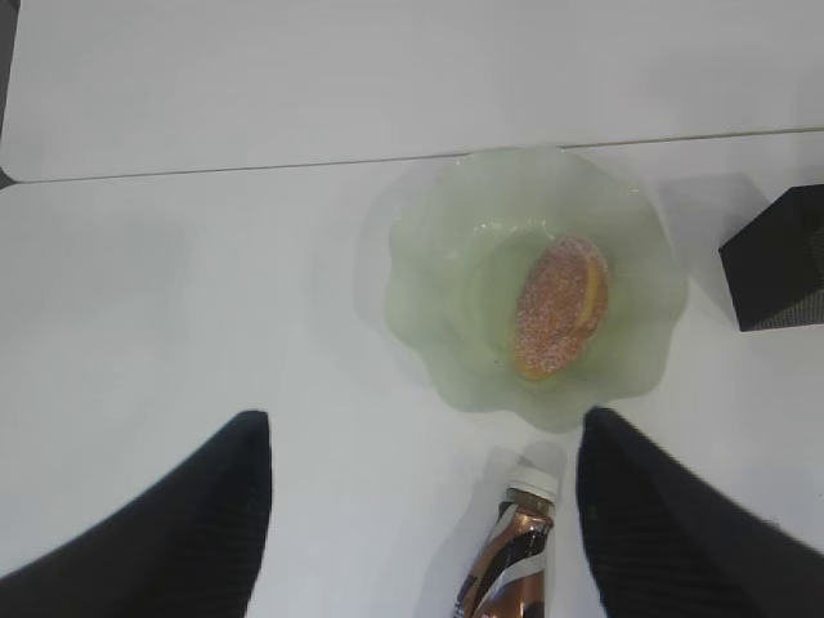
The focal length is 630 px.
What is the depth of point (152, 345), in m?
0.505
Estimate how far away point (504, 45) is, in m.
0.591
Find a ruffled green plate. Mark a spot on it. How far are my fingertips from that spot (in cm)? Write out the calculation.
Where the fingertips would meet: at (425, 454), depth: about 12.0 cm
Ruffled green plate: at (465, 245), depth: about 51.8 cm
Ahead = object depth - fingertip depth = 51.8 - 12.0 = 39.8 cm
Right of the fingertips: about 4.0 cm
Down from the fingertips: about -6.6 cm
Straight-line distance = sqrt(ahead^2 + right^2 + down^2) = sqrt(39.8^2 + 4.0^2 + (-6.6)^2) = 40.5 cm
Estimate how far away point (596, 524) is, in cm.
10.8
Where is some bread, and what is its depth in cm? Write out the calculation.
Pixel: (561, 303)
Edge pixels: (532, 379), (588, 239)
Size in the image = sqrt((588 - 532)^2 + (379 - 239)^2) = 151 px
Real size: about 11.3 cm
Depth = focal length * real size / size in the image = 630 * 11.3 / 151 = 47.1 cm
